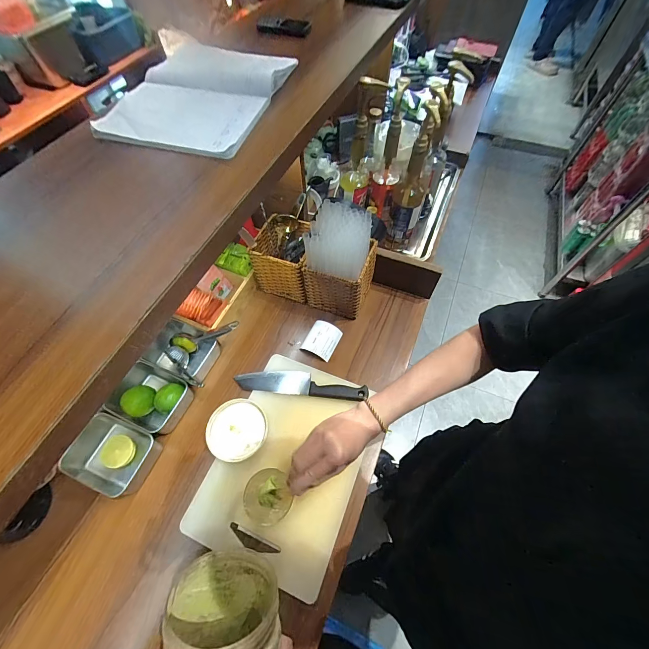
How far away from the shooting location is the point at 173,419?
609mm

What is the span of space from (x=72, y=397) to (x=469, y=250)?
6.621 ft

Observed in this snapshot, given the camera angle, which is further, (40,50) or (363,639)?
(40,50)

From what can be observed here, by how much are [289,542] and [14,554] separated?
455 millimetres

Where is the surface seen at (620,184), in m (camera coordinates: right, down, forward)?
(1.430, -0.675, 1.481)

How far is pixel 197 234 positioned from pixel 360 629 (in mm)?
1339

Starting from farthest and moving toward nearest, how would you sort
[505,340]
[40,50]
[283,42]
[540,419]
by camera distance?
[40,50] > [283,42] > [505,340] > [540,419]

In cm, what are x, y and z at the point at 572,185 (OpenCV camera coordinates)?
(151.2, -84.6, 186.9)

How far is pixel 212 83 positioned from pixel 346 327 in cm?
54.3

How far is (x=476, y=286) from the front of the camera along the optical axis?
5.764ft

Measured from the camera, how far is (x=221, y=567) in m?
0.365

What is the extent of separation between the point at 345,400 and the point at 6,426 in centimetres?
46.9

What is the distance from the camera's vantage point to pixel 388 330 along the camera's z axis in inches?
27.76

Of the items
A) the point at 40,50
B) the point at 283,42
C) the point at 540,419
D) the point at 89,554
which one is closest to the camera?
the point at 540,419

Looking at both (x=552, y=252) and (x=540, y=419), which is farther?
(x=552, y=252)

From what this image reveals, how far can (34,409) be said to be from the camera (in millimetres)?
287

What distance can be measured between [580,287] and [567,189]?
74.0cm

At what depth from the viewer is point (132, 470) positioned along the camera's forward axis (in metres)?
0.569

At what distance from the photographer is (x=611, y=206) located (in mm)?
1497

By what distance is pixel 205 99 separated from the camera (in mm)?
533

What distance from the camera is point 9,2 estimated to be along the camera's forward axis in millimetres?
1145

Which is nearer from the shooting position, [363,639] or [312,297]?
[312,297]

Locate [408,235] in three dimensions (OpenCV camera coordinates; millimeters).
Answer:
(251, -264, 913)
